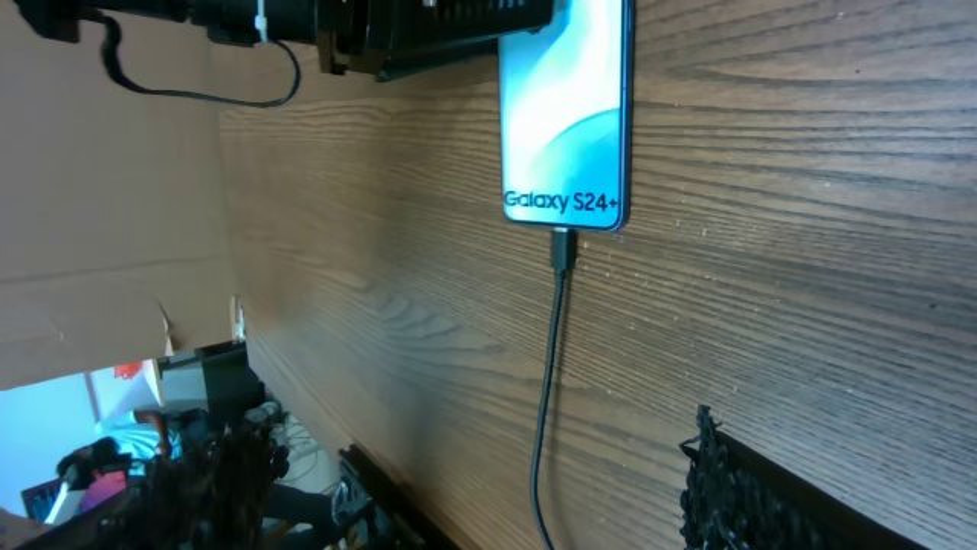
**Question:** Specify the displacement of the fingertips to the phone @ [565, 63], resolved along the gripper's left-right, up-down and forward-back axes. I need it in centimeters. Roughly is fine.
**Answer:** 4 cm right, 6 cm up, 19 cm forward

